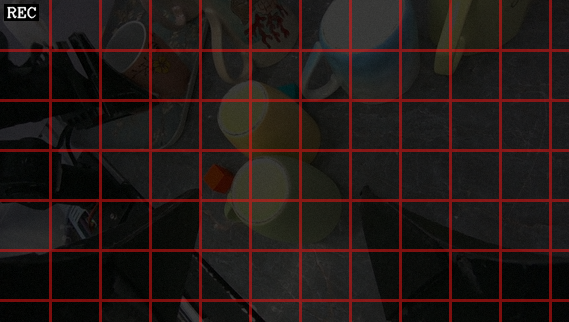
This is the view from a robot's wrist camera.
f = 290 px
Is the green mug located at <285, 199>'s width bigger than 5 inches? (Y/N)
N
